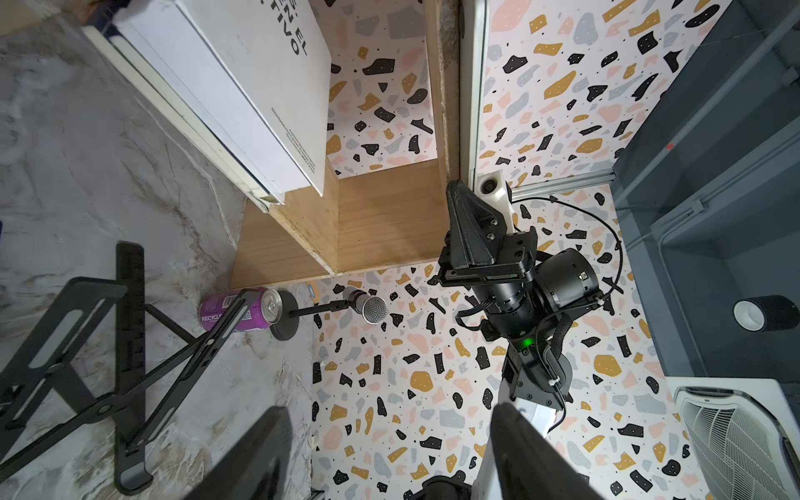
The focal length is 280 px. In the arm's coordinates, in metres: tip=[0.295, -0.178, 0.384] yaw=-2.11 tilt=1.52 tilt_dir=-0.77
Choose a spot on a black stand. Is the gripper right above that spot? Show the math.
Black stand: at (87, 301)
Where the gripper would land: left of the image
Gap right in the image: about -0.010 m, ignoring height (the point only appears right of the landing spot because of the viewpoint)
Gap up in the image: about 0.085 m
Image right, in the arm's axes = (cos(yaw), sin(yaw)) = (cos(-2.11), sin(-2.11)) = (-0.513, -0.858)
Image up, in the arm's axes = (-sin(yaw), cos(yaw)) = (0.858, -0.513)
Move = gap right * image right + gap up * image up = -0.010 * (-0.513, -0.858) + 0.085 * (0.858, -0.513) = (0.078, -0.035) m
New position = tip + move = (0.295, -0.178) + (0.078, -0.035) = (0.373, -0.213) m
Length of the move = sqrt(0.078^2 + (-0.035)^2) = 0.085 m
Lined up (within 0.02 m)? 0.085 >= 0.02, so no
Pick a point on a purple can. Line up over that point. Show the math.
Purple can: at (265, 311)
Where the gripper would land: left of the image
Gap right in the image: about 0.188 m
Gap up in the image: about 0.247 m
Image right, in the arm's axes = (cos(yaw), sin(yaw)) = (cos(-2.11), sin(-2.11)) = (-0.513, -0.858)
Image up, in the arm's axes = (-sin(yaw), cos(yaw)) = (0.858, -0.513)
Move = gap right * image right + gap up * image up = 0.188 * (-0.513, -0.858) + 0.247 * (0.858, -0.513) = (0.115, -0.288) m
New position = tip + move = (0.295, -0.178) + (0.115, -0.288) = (0.410, -0.466) m
Length of the move = sqrt(0.115^2 + (-0.288)^2) = 0.310 m
Lined up to begin with (within 0.02 m)? 0.310 >= 0.02, so no
